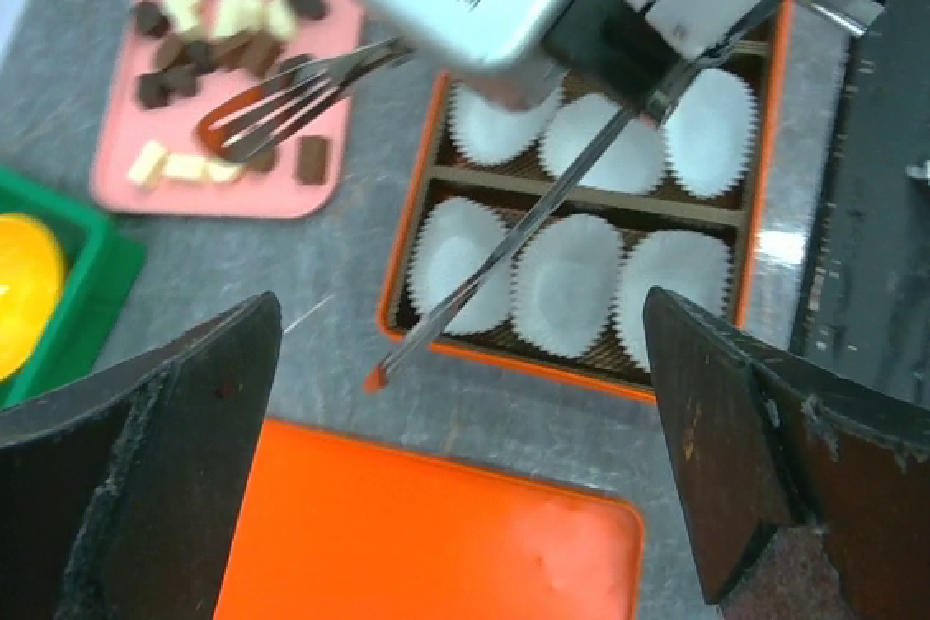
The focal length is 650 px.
1. Does the TCP fall short of the orange lid after 8 centimeters along its heading?
(A) No
(B) Yes
A
2. What's the spacing between the jaw tips and the pink tray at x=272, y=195?
(A) 18 centimeters
(B) 37 centimeters
(C) 26 centimeters
(D) 12 centimeters
B
3. How much lateral travel brings the tool tip in line with the orange lid?
(A) 7 centimeters to the left
(B) 7 centimeters to the right
A
